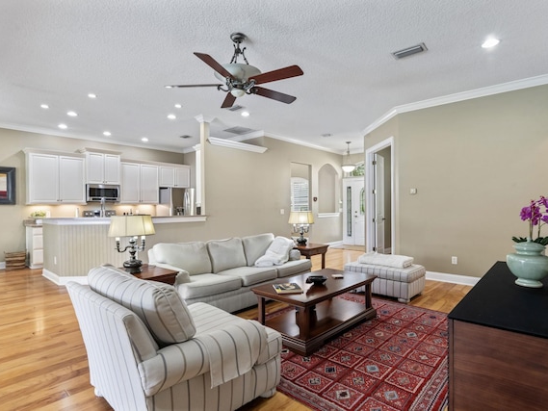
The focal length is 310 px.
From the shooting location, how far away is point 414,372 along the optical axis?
7.56 feet

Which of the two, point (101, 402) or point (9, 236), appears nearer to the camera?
point (101, 402)

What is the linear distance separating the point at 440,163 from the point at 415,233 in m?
1.19

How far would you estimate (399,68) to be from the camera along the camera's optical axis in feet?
12.4

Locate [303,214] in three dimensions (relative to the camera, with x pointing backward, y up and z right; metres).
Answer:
(-5.32, -0.15, 0.51)

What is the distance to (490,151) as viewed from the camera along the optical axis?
4.49 metres

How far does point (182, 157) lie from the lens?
9363 millimetres

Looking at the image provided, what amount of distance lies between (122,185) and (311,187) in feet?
15.7

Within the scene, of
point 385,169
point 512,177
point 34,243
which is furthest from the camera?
point 385,169

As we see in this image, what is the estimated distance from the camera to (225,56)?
3441 mm

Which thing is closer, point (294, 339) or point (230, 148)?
point (294, 339)

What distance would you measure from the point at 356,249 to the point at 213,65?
6.88m

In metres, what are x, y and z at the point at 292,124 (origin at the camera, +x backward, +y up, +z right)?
(-6.44, 1.66, 0.38)

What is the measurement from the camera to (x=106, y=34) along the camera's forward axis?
2.99 m

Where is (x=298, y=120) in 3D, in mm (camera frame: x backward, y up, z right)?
(-6135, 1660, 472)

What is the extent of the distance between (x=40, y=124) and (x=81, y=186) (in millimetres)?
1437

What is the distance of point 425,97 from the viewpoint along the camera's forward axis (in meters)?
4.80

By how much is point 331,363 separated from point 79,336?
2417 millimetres

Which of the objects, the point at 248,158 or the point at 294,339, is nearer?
the point at 294,339

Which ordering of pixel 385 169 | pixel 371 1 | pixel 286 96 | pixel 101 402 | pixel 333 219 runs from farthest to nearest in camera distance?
pixel 333 219
pixel 385 169
pixel 286 96
pixel 371 1
pixel 101 402

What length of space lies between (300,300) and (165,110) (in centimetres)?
425

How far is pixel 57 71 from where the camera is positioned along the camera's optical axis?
149 inches

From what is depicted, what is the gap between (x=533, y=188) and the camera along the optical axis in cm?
420
